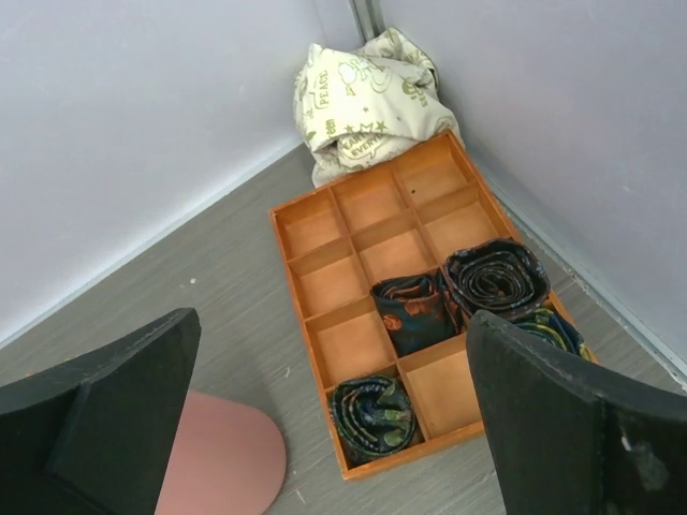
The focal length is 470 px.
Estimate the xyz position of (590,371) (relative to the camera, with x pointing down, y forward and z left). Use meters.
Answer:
(0.023, 0.092, -0.049)

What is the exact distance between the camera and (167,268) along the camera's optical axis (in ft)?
2.257

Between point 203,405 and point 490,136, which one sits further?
point 490,136

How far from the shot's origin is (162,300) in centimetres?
65.7

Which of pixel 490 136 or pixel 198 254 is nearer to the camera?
pixel 490 136

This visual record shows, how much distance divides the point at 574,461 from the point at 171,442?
0.101 metres

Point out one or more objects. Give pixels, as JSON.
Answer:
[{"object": "orange tray", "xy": [361, 281]}]

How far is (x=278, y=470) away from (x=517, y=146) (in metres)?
0.434

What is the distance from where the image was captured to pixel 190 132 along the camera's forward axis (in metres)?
0.643

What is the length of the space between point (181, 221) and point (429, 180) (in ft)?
1.268

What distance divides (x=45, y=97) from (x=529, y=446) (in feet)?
2.006

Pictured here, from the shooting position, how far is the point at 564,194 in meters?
0.489

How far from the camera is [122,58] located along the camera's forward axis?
535mm

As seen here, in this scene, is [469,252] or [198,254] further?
[198,254]

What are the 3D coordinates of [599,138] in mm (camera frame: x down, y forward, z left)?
(-98, 386, -212)

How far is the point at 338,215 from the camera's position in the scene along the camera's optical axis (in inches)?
23.58

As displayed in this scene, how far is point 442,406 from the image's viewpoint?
0.482 m

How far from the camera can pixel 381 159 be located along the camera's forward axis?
573mm
